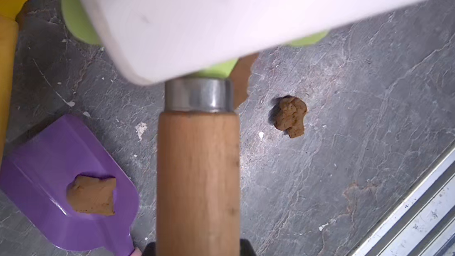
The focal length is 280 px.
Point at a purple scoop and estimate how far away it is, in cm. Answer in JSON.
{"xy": [64, 153], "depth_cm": 18.8}
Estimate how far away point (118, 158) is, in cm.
20.1
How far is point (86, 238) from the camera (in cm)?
19.8
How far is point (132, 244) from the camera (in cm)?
19.7
